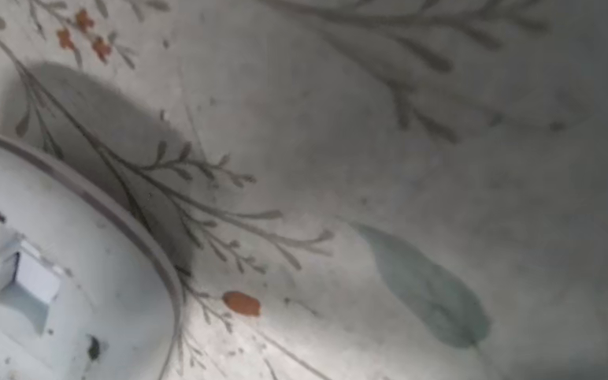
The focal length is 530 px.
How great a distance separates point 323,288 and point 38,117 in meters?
0.069

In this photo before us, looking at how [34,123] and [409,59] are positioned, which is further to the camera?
[34,123]

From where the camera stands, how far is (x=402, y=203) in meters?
0.088

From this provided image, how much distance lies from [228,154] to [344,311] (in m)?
0.034

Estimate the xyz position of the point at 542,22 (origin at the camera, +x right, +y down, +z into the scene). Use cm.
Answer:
(2.7, -1.9, 7.3)

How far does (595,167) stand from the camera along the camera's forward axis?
77 millimetres

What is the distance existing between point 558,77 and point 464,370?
47 millimetres

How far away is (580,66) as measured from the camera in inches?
2.90

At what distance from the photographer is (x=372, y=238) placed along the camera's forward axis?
9.2 centimetres

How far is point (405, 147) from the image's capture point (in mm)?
84

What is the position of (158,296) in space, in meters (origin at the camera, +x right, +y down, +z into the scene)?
(-0.029, 0.019, 0.098)

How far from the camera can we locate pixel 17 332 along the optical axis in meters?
0.097

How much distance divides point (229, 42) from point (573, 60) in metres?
0.046

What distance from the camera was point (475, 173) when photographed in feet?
0.271

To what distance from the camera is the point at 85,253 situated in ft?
0.296

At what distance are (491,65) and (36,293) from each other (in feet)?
0.274

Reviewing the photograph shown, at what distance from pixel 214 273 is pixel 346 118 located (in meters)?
0.042

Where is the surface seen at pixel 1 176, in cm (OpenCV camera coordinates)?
(-5.7, -0.3, 9.0)

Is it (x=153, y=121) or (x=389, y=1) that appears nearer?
(x=389, y=1)

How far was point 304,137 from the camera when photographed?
0.089m
